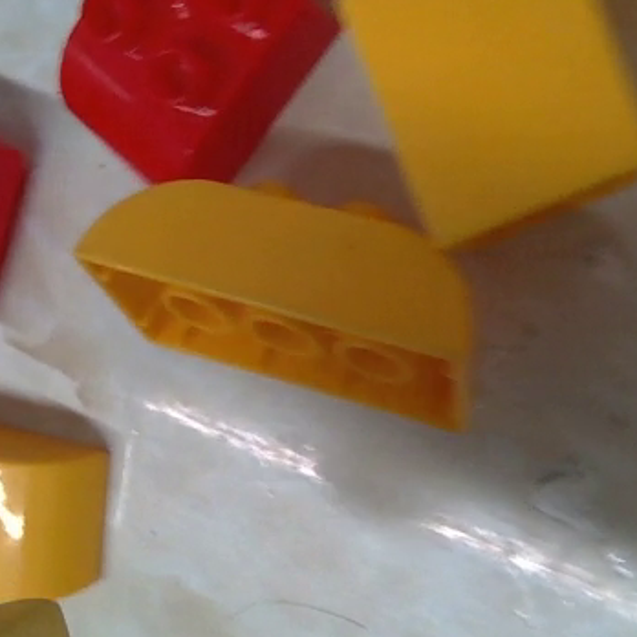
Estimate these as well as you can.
Would rotating the camera to the left push the yellow brick at (482, 35) further from the centre of view?
Yes.
To slide the yellow brick at (482, 35) toward the centre of the photo, which side of it should I push, right or left?
Right.
